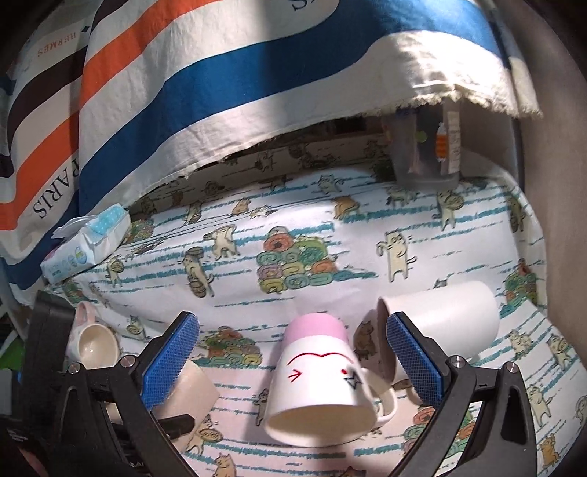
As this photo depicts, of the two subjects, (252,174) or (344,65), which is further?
(252,174)

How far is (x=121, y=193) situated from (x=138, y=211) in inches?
2.95

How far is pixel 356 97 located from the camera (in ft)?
0.55

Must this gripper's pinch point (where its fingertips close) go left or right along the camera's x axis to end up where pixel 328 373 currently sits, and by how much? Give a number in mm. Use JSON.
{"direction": "right", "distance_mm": 21}

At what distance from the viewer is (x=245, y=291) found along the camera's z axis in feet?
0.71

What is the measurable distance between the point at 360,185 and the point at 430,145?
102mm

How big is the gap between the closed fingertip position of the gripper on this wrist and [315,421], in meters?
0.10

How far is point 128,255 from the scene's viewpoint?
0.22 m

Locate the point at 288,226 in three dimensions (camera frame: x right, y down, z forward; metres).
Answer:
(-0.004, -0.019, 0.198)

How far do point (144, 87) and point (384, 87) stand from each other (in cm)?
26.5

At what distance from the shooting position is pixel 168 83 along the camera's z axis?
159 millimetres

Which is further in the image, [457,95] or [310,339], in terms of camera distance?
[310,339]

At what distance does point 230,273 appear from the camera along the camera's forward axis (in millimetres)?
211

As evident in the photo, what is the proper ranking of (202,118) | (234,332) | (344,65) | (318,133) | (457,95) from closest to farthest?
(457,95), (344,65), (202,118), (234,332), (318,133)

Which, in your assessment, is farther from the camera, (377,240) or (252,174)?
(252,174)

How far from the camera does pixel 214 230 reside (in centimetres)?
21.4

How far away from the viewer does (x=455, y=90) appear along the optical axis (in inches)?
3.63

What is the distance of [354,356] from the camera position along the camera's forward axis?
6.35 inches

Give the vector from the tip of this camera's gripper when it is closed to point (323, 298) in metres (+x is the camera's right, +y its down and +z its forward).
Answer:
(0.027, 0.014, 0.086)

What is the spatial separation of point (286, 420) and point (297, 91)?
287 millimetres

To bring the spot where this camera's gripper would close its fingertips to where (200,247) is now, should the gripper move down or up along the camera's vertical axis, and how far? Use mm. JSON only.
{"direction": "up", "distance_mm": 36}

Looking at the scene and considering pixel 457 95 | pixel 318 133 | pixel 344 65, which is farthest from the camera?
pixel 318 133

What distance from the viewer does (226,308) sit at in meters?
0.22

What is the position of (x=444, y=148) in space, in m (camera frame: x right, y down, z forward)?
(0.135, -0.089, 0.154)

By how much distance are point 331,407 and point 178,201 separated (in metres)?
0.36

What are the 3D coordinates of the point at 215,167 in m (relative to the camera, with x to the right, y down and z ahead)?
(-0.121, -0.123, 0.320)

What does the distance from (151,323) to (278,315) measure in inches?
6.96
